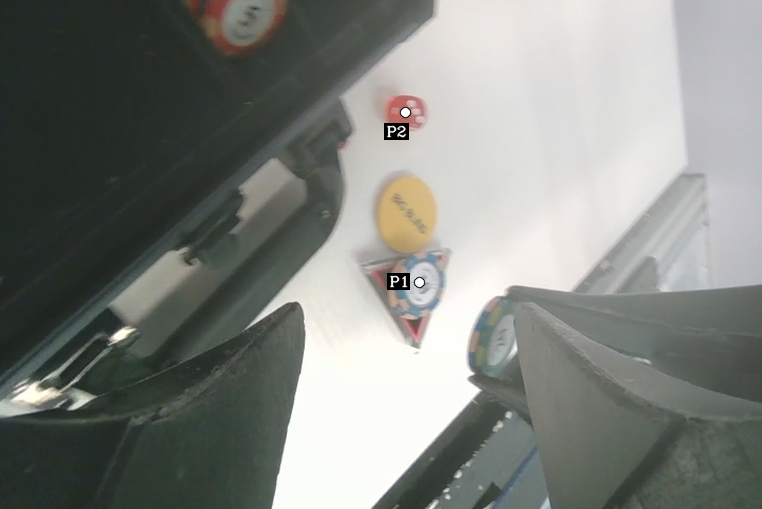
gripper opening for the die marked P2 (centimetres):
2.5
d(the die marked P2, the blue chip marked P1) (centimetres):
10.2
